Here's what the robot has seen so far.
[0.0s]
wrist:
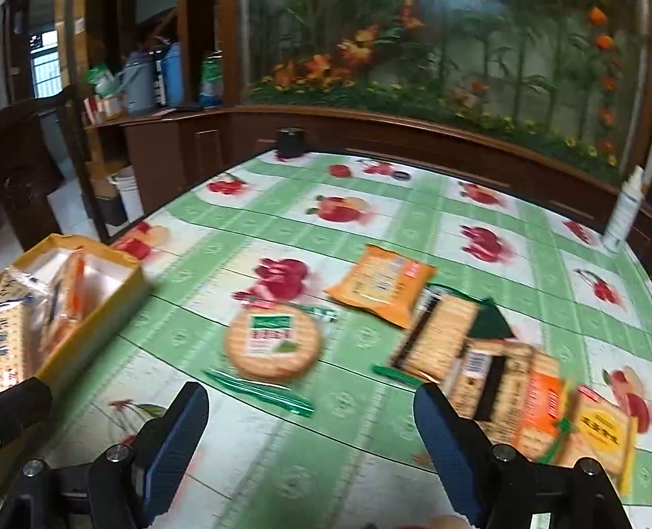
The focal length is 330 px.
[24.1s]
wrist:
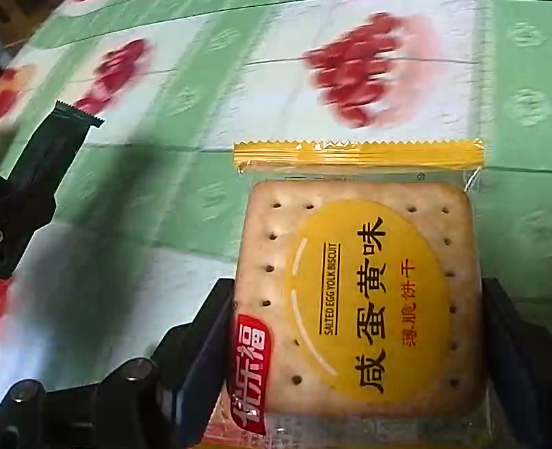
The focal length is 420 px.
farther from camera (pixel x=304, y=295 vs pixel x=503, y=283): pixel x=503, y=283
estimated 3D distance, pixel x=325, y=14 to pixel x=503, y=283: 0.203 metres
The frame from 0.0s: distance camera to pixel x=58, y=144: 2.706 metres
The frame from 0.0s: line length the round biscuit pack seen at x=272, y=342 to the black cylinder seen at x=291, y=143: 0.488 metres
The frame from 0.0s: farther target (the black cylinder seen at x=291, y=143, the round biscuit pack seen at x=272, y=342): the black cylinder
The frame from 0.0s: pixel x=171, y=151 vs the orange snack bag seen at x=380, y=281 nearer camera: the orange snack bag seen at x=380, y=281
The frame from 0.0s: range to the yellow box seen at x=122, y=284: 0.250 metres
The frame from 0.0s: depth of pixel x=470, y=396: 0.191 metres
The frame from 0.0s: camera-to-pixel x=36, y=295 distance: 0.249 metres
